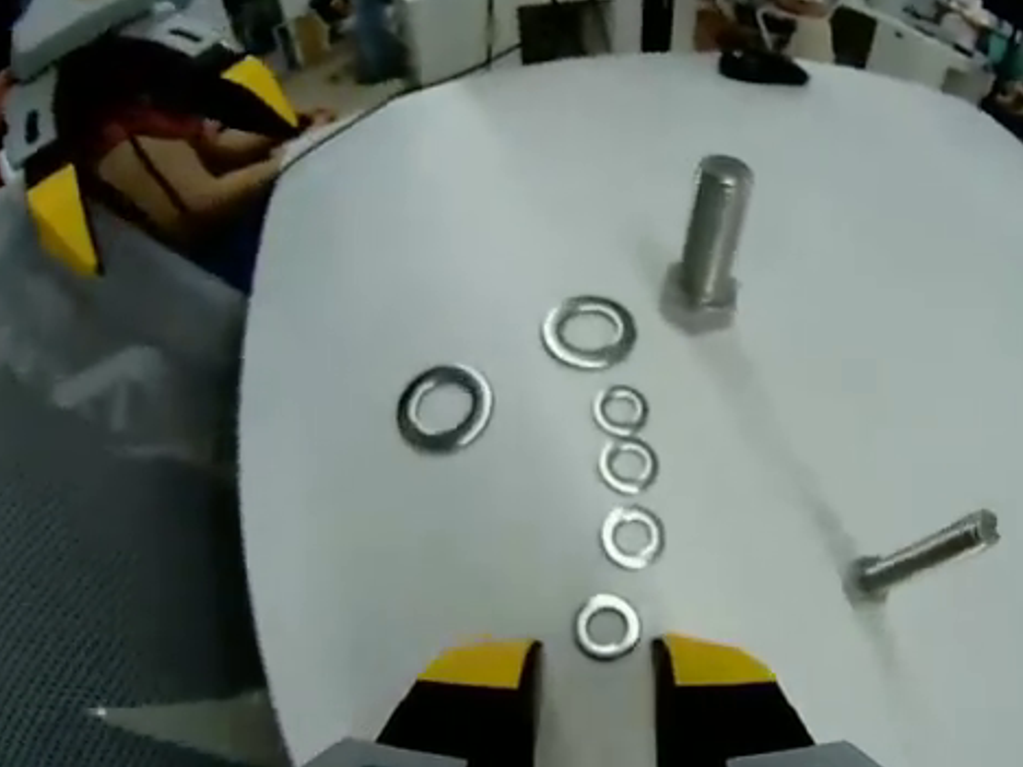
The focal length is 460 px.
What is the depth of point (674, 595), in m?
0.13
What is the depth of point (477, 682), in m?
0.08
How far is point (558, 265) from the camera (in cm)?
19.6
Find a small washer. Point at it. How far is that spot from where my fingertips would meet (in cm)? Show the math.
Where the fingertips would meet: pixel (589, 650), depth: about 12.5 cm
Small washer: pixel (602, 604), depth: about 12.9 cm
Forward = object depth - fingertip depth = 12.9 - 12.5 = 0.4 cm
Right of the fingertips: about 0.4 cm
Down from the fingertips: about -1.3 cm
Distance = sqrt(forward^2 + right^2 + down^2) = sqrt(0.4^2 + 0.4^2 + (-1.3)^2) = 1.4 cm
